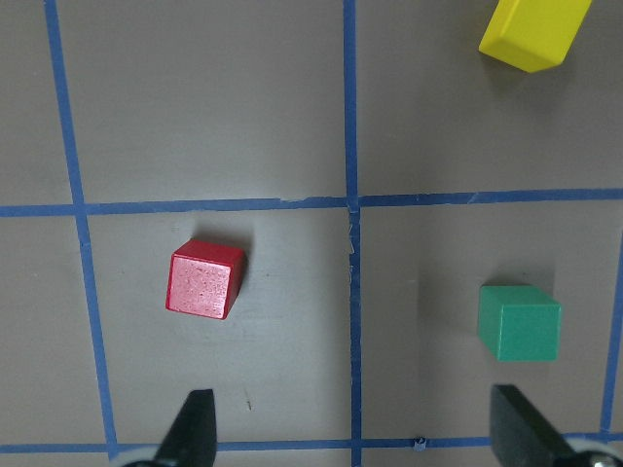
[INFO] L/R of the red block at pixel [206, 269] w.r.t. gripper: left
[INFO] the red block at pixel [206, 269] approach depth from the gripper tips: 193 mm
